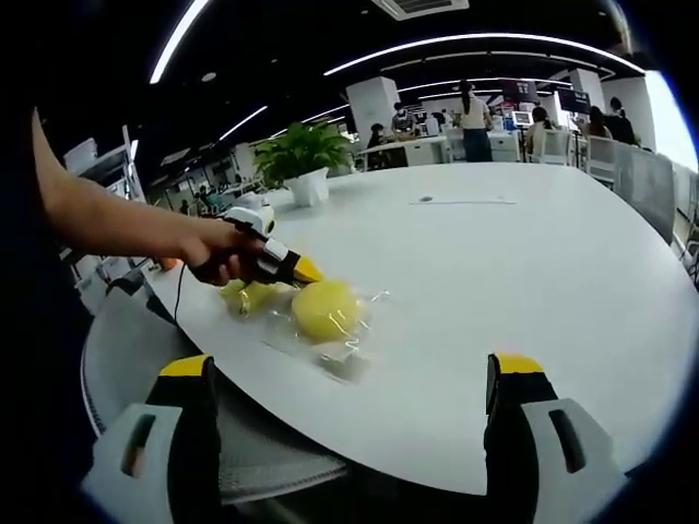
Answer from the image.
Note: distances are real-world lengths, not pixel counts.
### Let me check the distance from the spot at pixel 170,189 to the spot at pixel 179,332. Reply in plain English.
They're about 689 centimetres apart.

### Estimate the camera's range to the spot at pixel 227,142. Reply in plain English.
Its depth is about 531 centimetres.

### What's the spatial distance between the spot at pixel 177,331 and the spot at pixel 509,377? Reply in plain English.
About 51 centimetres, straight-line.

### How far back from the lens is the spot at pixel 179,332? Reply in plain English.
About 35 centimetres.

